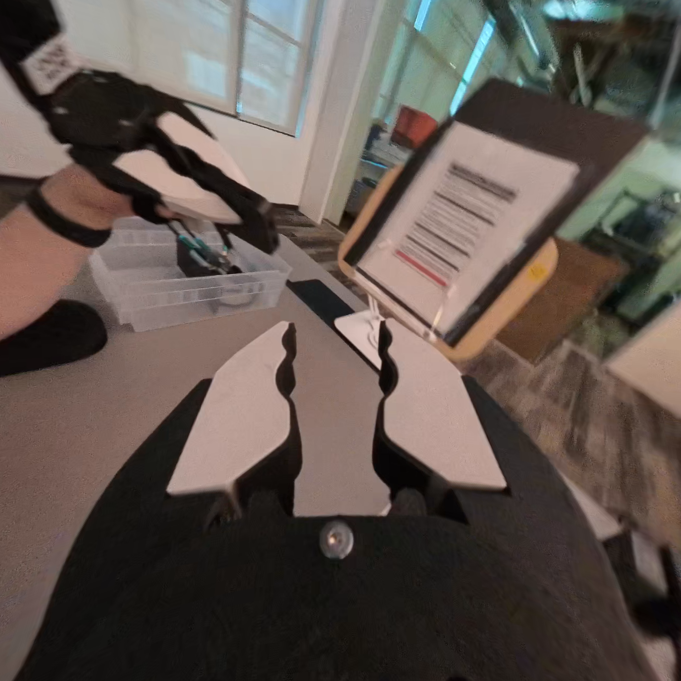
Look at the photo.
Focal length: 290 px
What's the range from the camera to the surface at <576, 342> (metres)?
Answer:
3.502 metres.
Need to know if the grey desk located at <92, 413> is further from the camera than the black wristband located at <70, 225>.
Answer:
Yes.
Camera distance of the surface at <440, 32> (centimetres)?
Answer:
361.5 centimetres.
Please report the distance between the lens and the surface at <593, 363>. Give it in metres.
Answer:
3.170 metres.
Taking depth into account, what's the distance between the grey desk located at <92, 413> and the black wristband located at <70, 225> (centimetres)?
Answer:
21.4 centimetres.
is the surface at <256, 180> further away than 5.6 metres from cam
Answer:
No.
